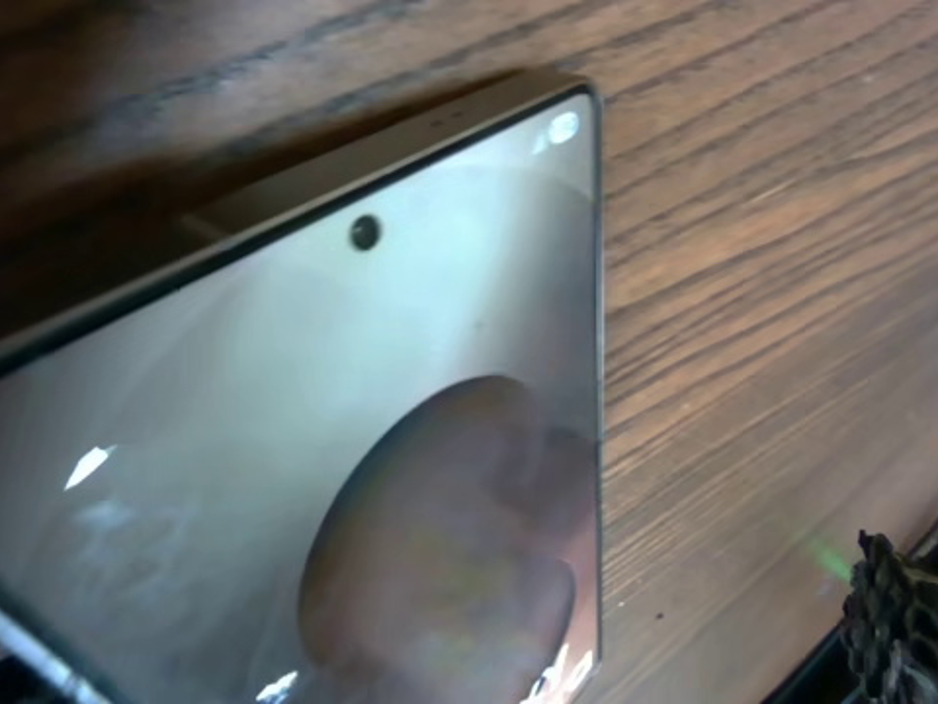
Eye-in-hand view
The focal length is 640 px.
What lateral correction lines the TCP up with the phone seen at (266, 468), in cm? left: 3.1 centimeters
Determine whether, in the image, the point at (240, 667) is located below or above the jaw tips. below
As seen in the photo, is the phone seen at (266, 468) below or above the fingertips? above
